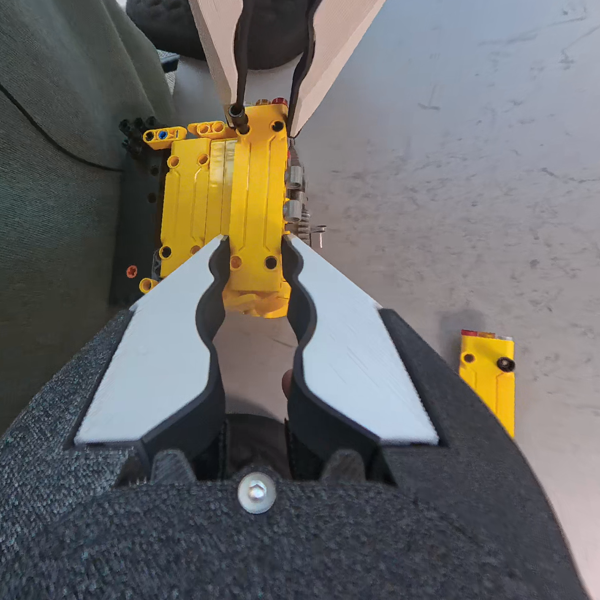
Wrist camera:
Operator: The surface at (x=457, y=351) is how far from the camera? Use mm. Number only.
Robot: 212
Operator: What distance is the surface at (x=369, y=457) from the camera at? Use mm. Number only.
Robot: 68
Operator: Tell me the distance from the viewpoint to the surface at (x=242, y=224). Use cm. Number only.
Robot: 14.6
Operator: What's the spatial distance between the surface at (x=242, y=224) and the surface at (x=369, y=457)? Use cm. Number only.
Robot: 10.7
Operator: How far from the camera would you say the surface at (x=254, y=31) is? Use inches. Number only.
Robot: 9.2
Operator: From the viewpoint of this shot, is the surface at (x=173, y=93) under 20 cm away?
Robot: no
